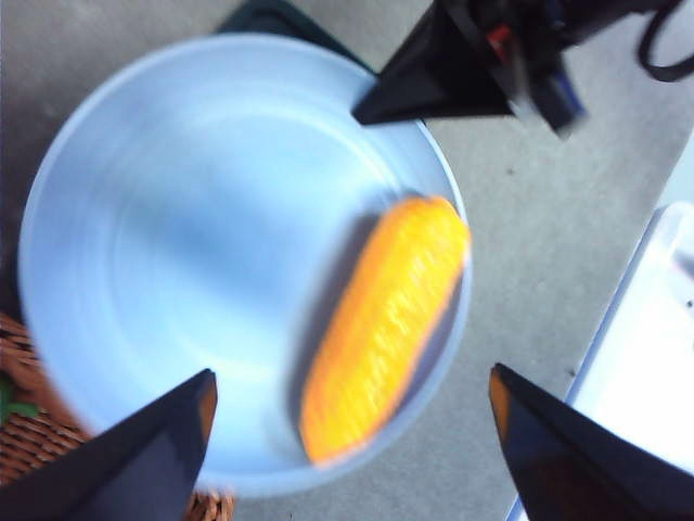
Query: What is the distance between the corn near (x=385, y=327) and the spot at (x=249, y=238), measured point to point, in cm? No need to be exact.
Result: It comes to 8 centimetres.
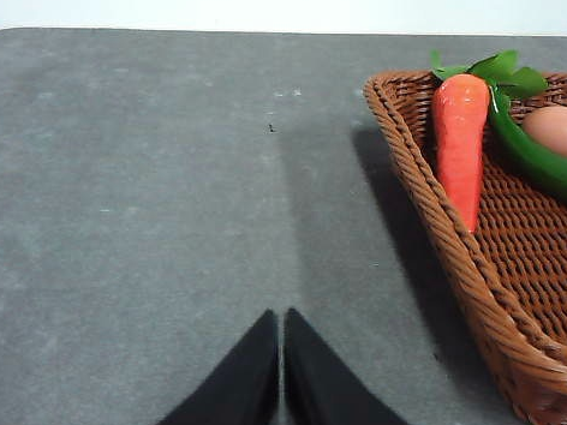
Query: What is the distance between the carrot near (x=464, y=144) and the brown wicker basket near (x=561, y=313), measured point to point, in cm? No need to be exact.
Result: It comes to 12 centimetres.
